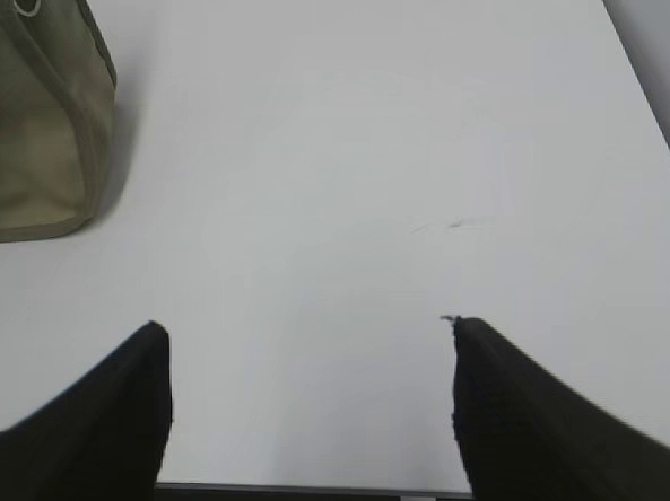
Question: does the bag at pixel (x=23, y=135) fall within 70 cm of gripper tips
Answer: Yep

